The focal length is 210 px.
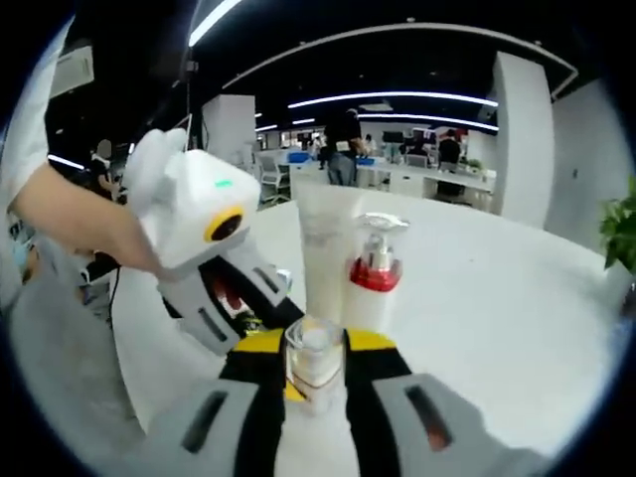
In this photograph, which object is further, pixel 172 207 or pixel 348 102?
pixel 348 102

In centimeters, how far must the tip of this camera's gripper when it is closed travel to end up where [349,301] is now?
4.2

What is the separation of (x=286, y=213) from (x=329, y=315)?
22.59 inches

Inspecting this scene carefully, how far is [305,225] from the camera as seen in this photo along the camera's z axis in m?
0.179

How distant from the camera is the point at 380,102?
454.6 cm

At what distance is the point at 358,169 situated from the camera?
8.105 feet

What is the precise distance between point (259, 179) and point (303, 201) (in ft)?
11.705

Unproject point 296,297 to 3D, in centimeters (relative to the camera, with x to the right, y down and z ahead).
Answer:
(-3.1, 9.5, 31.7)

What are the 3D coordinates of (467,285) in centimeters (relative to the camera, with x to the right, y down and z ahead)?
(28.1, 9.0, 30.5)

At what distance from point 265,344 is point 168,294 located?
73mm

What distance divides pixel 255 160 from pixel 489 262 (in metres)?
3.750

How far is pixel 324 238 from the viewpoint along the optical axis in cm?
17.0

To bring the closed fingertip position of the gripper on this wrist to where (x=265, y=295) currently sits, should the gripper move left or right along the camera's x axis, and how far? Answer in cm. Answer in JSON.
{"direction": "left", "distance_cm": 5.0}

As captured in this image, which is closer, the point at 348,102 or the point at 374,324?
the point at 374,324

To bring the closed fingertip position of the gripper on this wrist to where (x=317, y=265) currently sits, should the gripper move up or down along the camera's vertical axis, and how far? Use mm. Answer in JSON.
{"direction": "up", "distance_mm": 30}

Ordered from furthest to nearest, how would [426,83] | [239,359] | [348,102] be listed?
[348,102] > [426,83] > [239,359]

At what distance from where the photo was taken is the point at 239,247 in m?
0.155

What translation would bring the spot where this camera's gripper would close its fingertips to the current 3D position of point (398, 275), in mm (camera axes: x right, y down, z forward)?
(53, -25, 24)

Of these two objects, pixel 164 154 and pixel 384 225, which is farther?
pixel 384 225

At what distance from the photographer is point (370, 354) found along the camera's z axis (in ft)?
0.259

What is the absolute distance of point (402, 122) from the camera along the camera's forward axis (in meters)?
4.616

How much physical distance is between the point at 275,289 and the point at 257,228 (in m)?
0.473

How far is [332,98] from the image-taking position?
14.161 ft

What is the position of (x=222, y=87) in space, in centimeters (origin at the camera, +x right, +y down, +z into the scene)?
(-200.3, -317.7, 325.1)

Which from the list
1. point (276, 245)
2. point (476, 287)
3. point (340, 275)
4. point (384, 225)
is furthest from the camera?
point (276, 245)

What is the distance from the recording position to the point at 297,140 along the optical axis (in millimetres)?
4764

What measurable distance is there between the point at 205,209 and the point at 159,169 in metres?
0.034
